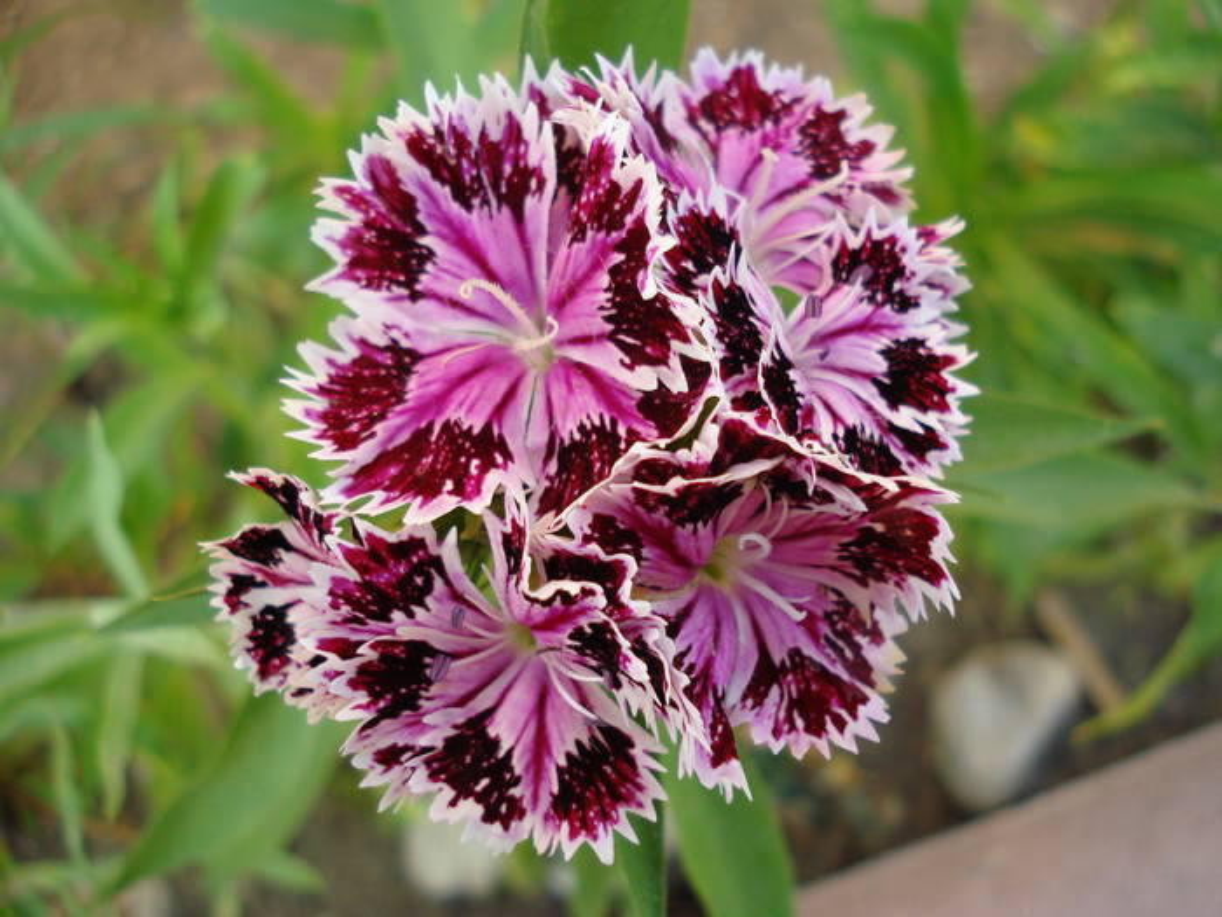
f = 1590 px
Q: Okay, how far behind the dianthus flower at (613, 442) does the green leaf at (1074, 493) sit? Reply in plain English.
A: 2.7 inches, approximately.
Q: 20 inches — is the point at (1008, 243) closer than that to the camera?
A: yes
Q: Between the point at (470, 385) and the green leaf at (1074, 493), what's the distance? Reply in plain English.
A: I'd say 3.6 inches.
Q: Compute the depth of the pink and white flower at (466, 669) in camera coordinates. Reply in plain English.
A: The camera is 4.9 inches from the pink and white flower at (466, 669).
